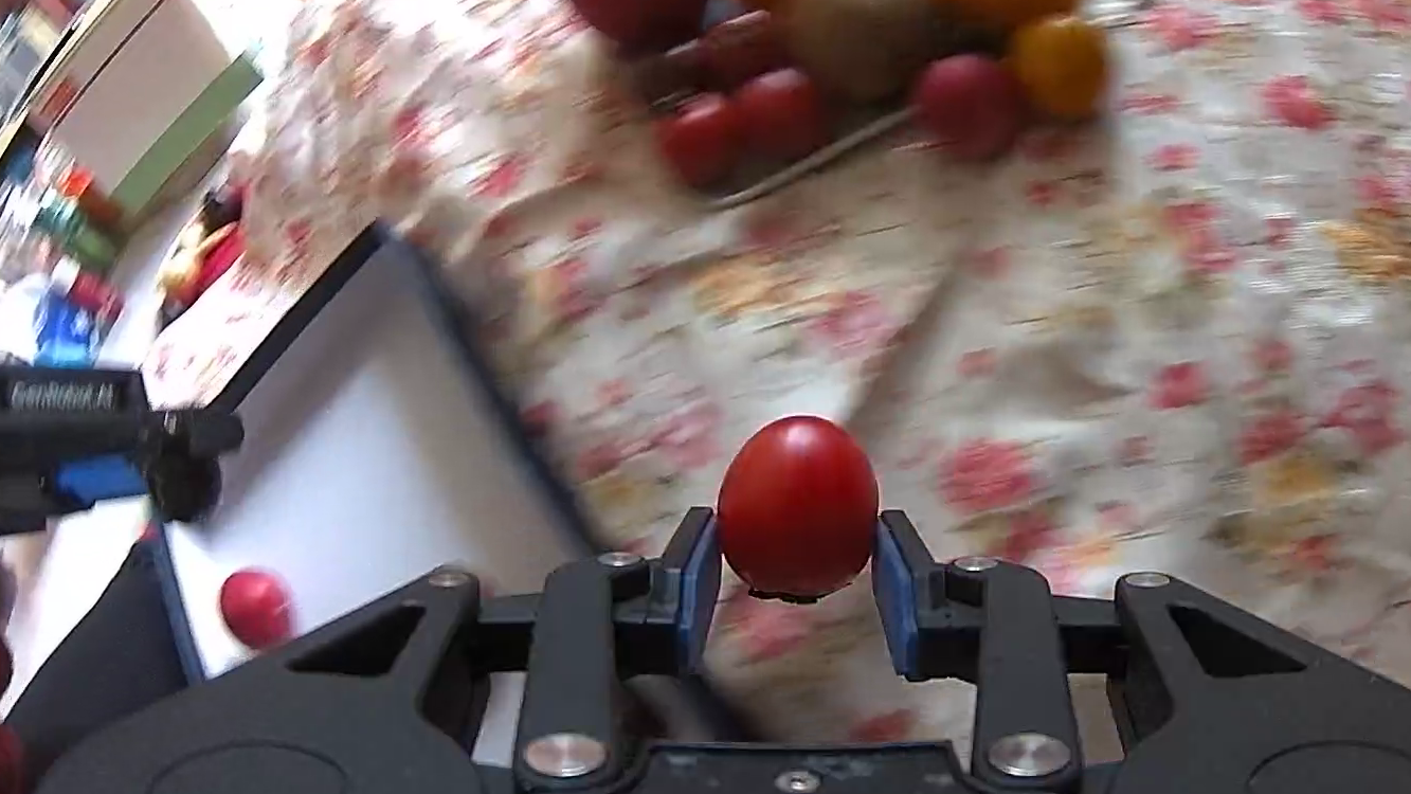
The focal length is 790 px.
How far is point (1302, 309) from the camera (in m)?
0.204
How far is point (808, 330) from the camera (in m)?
0.255
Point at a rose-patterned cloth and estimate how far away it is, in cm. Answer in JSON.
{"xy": [1285, 331], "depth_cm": 20.4}
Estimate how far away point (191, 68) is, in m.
0.602
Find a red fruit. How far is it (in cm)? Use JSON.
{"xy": [796, 499], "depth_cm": 12.5}
